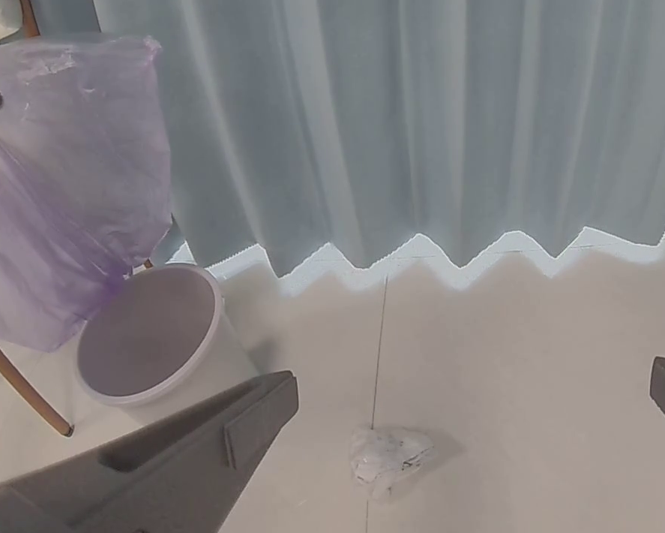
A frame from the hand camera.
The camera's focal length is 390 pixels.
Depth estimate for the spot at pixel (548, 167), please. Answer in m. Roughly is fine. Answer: 0.59 metres
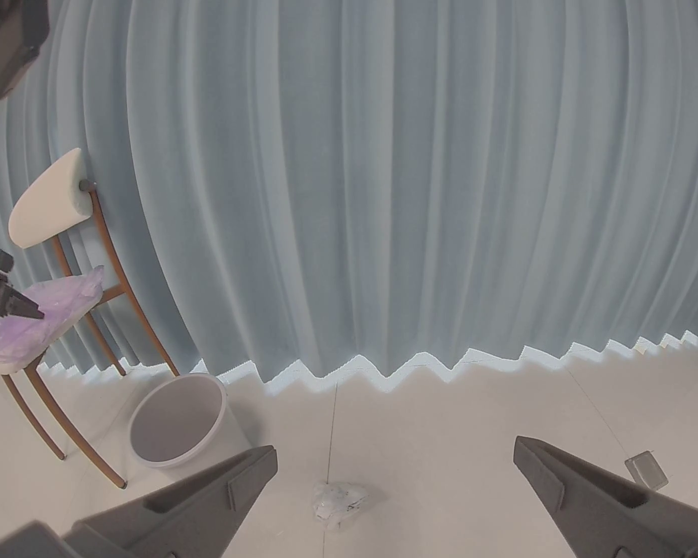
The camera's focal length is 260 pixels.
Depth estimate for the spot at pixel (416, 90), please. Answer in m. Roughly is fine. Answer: 0.46 metres
